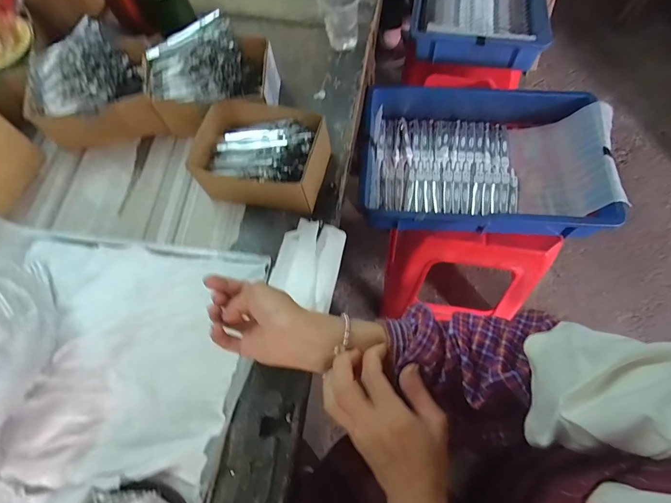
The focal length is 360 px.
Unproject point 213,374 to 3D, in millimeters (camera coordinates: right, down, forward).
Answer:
(-131, 136, 408)

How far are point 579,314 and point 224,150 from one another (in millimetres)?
1013

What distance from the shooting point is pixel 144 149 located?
0.558m

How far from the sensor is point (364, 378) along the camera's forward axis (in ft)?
0.976

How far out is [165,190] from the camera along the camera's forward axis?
52.4 centimetres

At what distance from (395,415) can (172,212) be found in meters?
0.394

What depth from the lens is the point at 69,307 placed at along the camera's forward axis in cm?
44.5

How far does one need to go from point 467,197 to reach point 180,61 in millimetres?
474

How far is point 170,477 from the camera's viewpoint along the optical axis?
36.7cm

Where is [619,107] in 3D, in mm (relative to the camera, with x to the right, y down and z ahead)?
(1125, -566, 1350)

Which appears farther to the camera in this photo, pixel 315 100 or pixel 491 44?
pixel 491 44

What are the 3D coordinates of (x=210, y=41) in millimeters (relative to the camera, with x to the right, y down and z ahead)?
(-154, -263, 486)

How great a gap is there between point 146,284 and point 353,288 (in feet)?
2.266

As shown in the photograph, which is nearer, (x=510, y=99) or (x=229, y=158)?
(x=229, y=158)

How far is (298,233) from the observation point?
0.471 metres

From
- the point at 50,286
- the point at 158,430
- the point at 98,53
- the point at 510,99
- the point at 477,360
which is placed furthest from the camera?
the point at 510,99

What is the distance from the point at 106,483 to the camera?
36.1 cm

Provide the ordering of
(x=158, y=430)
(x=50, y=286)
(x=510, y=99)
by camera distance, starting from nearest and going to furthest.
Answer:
1. (x=158, y=430)
2. (x=50, y=286)
3. (x=510, y=99)

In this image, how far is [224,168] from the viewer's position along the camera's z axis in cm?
46.8

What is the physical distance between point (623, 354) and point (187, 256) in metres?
0.459

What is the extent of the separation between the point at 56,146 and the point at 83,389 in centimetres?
35.8

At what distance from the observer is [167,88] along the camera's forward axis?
50.3cm

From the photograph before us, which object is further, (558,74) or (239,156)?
(558,74)
